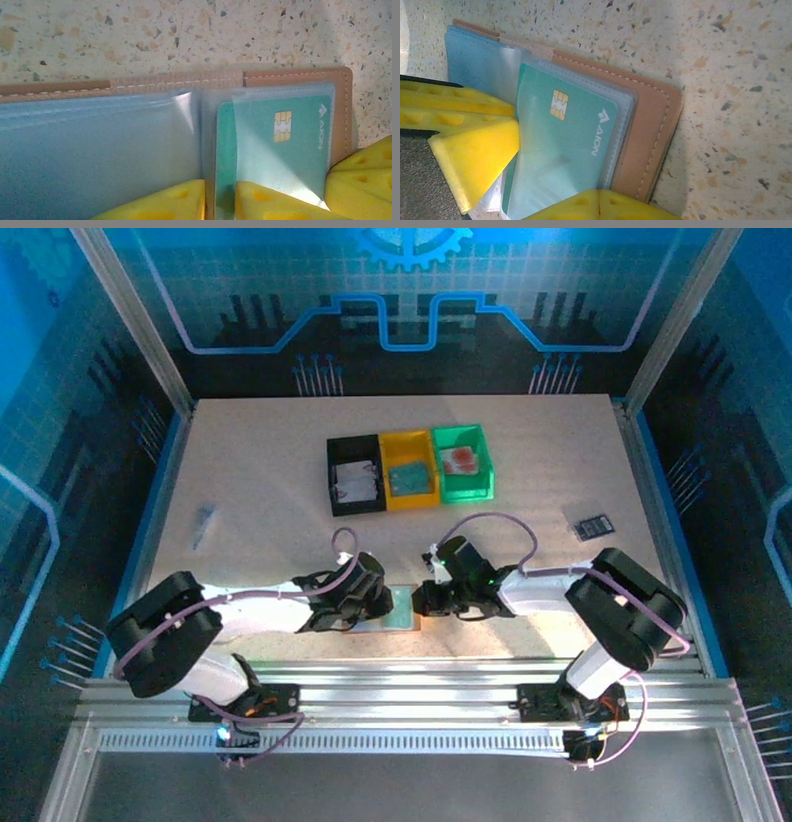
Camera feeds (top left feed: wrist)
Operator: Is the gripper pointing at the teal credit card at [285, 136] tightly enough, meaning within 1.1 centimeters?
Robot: no
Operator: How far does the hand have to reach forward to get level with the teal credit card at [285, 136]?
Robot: ~1.7 centimeters
